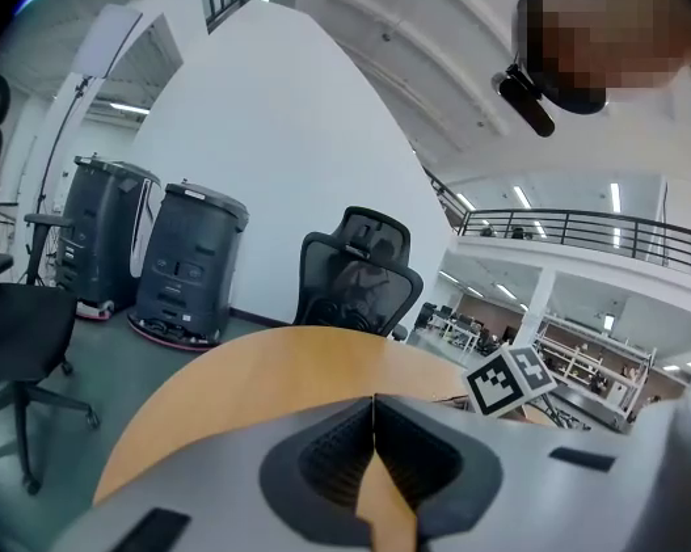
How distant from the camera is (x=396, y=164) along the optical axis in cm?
216.8

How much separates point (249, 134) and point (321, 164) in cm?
73.9

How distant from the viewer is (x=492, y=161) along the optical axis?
13.220 ft

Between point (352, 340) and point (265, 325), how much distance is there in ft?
5.371

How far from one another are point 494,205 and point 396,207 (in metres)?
5.637

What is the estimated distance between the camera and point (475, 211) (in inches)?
172.11

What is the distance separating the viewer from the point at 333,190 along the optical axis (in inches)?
77.83

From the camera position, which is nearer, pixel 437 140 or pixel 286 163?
pixel 286 163

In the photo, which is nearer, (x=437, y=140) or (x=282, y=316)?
(x=282, y=316)

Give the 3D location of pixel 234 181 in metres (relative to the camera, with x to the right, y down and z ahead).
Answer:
(-1.004, -0.858, 1.640)

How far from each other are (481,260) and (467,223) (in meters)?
1.098

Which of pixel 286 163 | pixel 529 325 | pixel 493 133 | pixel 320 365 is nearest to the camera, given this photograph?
pixel 320 365

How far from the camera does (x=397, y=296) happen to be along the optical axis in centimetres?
73.3

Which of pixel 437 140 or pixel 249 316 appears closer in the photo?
pixel 249 316

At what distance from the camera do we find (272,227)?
6.003ft

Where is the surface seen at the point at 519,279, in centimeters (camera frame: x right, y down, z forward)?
(437.0, -1.7, 391.7)

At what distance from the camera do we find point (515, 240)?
10.024 feet

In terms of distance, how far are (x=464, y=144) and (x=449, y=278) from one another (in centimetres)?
425.9

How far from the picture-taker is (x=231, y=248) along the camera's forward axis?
127.6 cm

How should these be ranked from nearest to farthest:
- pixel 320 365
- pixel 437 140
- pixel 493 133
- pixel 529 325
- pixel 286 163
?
pixel 320 365 < pixel 286 163 < pixel 529 325 < pixel 493 133 < pixel 437 140

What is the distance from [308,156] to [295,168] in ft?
0.585

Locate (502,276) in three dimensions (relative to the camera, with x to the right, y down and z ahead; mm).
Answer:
(4181, -102, 4365)

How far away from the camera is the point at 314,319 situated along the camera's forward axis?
0.879 m
